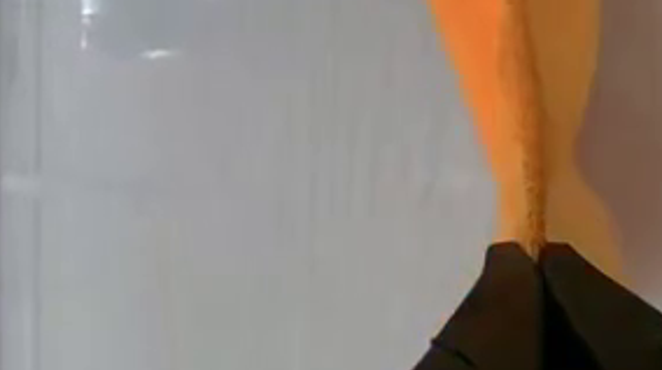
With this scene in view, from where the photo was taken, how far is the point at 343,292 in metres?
0.330

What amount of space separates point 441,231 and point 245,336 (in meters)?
0.114

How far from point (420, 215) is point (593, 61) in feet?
0.324

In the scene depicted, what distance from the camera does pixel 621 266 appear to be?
0.847 ft

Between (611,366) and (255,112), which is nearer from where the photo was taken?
(611,366)

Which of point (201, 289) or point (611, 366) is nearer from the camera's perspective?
point (611, 366)

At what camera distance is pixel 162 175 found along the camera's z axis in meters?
0.390

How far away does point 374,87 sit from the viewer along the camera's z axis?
31.8 cm

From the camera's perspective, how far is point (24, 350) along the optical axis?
1.490ft

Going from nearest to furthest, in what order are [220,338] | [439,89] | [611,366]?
[611,366], [439,89], [220,338]

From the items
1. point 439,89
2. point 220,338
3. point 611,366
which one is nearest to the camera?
point 611,366

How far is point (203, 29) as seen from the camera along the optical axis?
37.3 cm

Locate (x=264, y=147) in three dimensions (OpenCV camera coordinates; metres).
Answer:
(-0.029, -0.017, 0.353)

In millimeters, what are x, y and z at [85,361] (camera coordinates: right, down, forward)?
(-126, 93, 425)

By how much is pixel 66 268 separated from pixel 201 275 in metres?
0.097

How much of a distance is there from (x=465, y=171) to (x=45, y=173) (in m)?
0.252

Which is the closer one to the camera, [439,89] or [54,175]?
[439,89]

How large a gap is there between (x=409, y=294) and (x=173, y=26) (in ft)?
0.587

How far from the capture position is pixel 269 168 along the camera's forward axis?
1.153ft

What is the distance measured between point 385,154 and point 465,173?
0.122 feet

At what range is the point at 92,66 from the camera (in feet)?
1.371

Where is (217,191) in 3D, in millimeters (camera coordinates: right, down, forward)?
(-51, 3, 369)

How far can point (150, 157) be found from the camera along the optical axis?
39.4 centimetres
